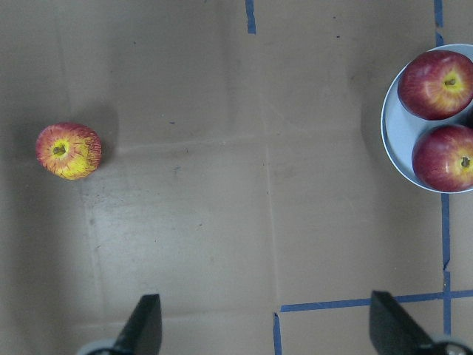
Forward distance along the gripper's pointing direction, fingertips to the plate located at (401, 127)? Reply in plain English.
About 0.29 metres along the axis.
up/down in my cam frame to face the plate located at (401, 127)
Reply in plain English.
Direction: up.
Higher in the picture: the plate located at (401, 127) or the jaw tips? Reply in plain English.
In the picture, the plate located at (401, 127) appears higher than the jaw tips.
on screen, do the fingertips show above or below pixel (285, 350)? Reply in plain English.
In the image, the fingertips are above pixel (285, 350).
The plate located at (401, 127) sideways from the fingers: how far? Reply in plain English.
0.19 metres to the right, more or less.
